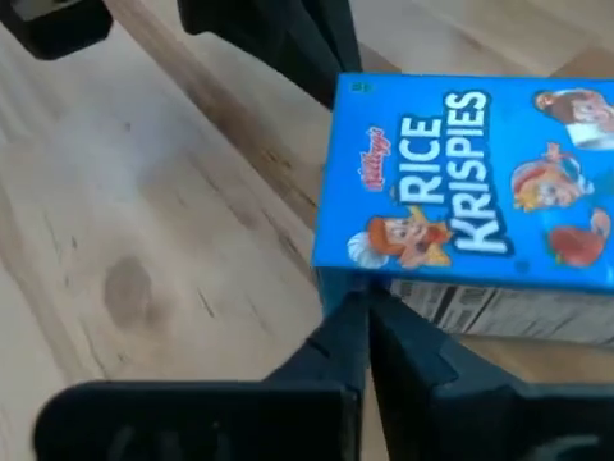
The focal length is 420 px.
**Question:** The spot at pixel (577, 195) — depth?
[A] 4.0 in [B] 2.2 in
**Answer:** A

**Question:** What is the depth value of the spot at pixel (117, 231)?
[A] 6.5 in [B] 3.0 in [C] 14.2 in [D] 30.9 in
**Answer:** A

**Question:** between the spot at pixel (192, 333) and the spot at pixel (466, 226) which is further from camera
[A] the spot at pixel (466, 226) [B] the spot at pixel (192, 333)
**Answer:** B

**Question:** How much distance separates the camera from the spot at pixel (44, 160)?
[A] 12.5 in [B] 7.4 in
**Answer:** B

